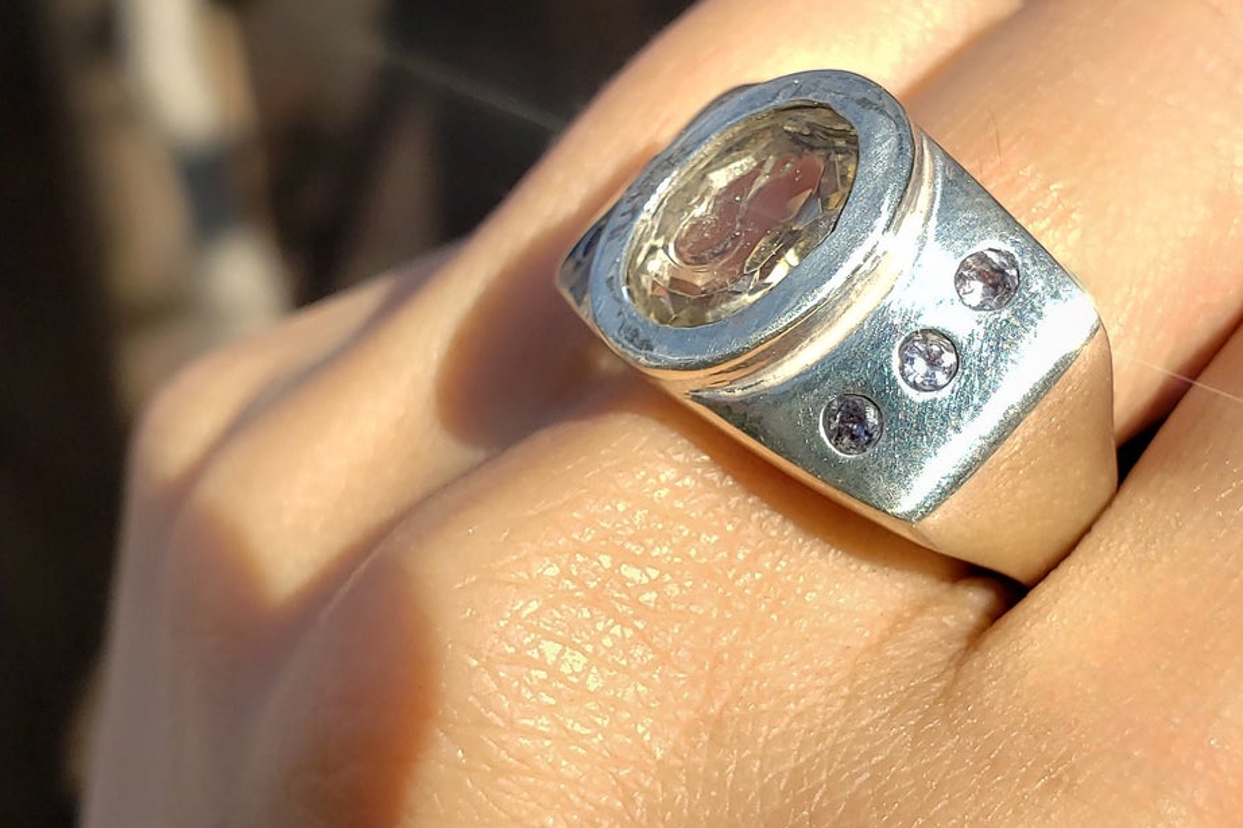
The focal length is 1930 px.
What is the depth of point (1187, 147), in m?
0.087
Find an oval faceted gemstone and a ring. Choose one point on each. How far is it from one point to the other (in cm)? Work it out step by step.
Oval faceted gemstone: pixel (742, 215), depth ≈ 8.6 cm
Ring: pixel (863, 320), depth ≈ 7.9 cm
Gap across the image ≈ 0.7 cm
Depth gap = 8.6 − 7.9 = 0.7 cm
Total distance = √(gap across the image² + depth gap²) = √(0.7² + 0.7²) = 1.0 cm
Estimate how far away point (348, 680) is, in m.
0.082
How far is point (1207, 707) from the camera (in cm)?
7.4
